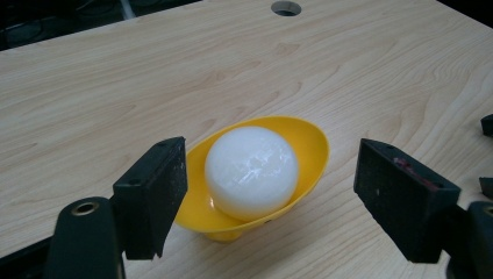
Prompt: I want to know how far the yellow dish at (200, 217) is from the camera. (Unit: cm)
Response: 17.4 centimetres.

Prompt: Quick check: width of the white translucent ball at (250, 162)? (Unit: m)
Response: 0.062 metres.

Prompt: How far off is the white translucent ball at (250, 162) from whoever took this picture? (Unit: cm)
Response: 16.8 centimetres.

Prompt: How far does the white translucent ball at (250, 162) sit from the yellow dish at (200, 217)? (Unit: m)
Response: 0.052 metres.

